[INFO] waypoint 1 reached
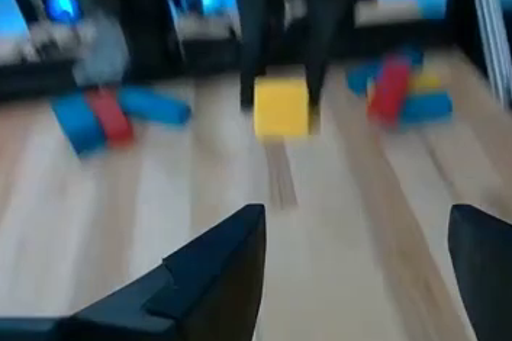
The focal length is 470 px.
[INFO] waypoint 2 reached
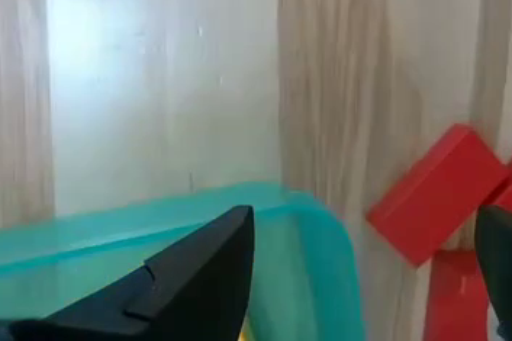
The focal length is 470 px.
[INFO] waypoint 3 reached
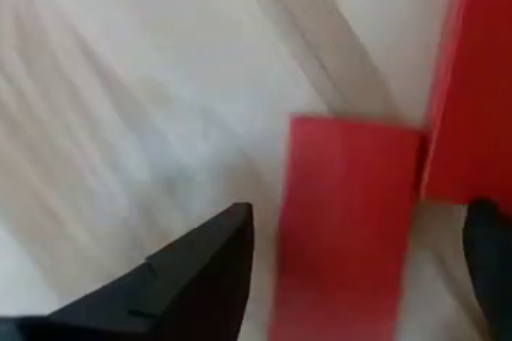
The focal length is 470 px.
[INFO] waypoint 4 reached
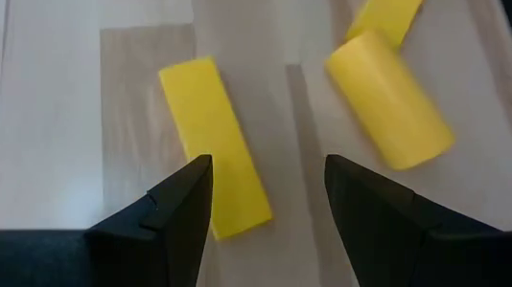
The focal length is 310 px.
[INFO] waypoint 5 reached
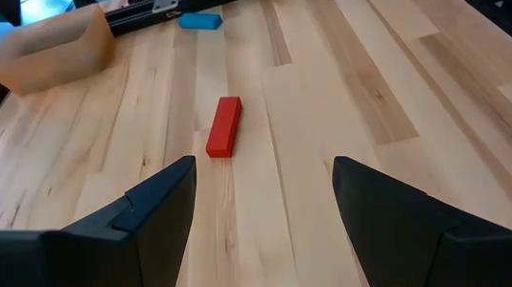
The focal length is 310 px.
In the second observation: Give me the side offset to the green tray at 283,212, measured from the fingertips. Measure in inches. Maybe 1.0 in to the left.
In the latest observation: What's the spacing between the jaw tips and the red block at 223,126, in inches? The fingertips are 8.8 in from the red block at 223,126.
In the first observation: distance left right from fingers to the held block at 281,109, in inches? It's 1.2 in to the left.
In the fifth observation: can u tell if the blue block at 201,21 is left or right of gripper Confirmed: left.
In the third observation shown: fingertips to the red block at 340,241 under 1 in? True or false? true
